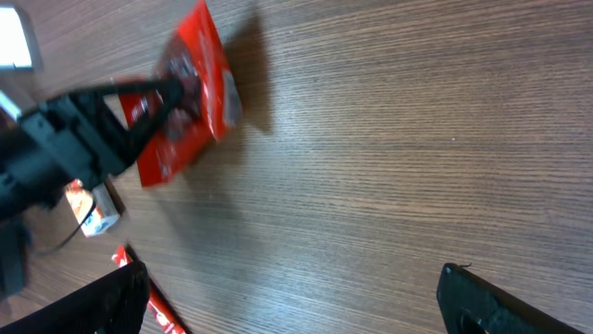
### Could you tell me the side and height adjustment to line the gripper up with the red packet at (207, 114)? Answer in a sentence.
The horizontal and vertical correction to target the red packet at (207, 114) is 7.1 cm left and 0.8 cm up.

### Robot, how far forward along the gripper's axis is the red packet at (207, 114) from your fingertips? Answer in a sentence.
Ignoring sideways offset, the red packet at (207, 114) is ahead of the fingertips along the gripper's axis by 16.7 cm.

